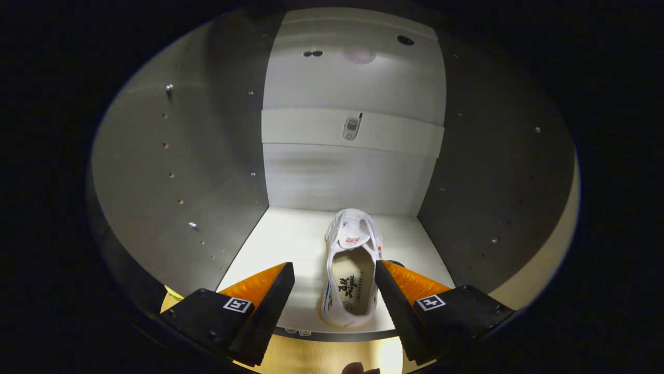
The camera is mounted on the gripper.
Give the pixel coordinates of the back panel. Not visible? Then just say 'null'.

353,176

